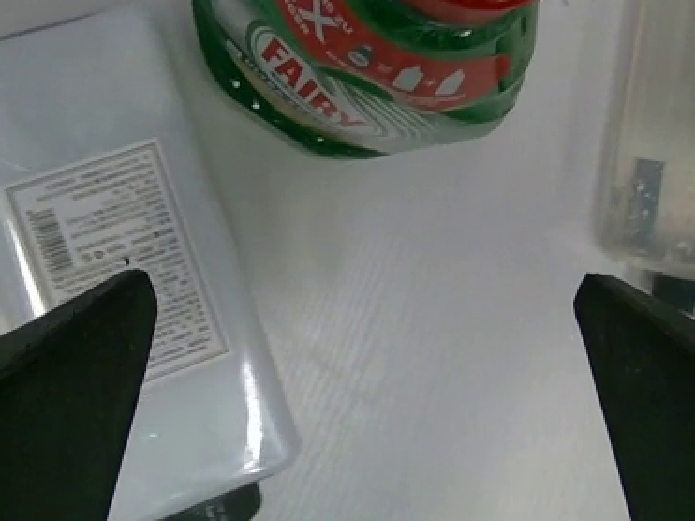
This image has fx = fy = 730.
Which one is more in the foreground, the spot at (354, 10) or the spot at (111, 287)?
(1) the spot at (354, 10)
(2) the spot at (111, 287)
1

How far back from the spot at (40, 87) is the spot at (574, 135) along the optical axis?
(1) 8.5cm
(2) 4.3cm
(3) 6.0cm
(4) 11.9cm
1

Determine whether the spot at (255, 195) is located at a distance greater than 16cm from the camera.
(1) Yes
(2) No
1

